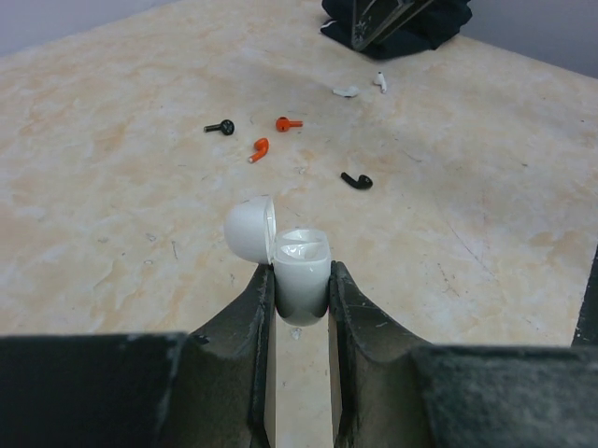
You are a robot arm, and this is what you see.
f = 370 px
The estimated depth of the spot at pixel column 447, row 21 from the camera is 21 inches.
The distance between the lens and the spot at pixel column 100, row 237 is 12 inches.
From the camera's viewpoint, the farther of the spot at pixel column 576, row 133 and the spot at pixel column 565, row 189 is the spot at pixel column 576, row 133.
In this image, the depth of the spot at pixel column 307, row 270 is roughly 5 inches.
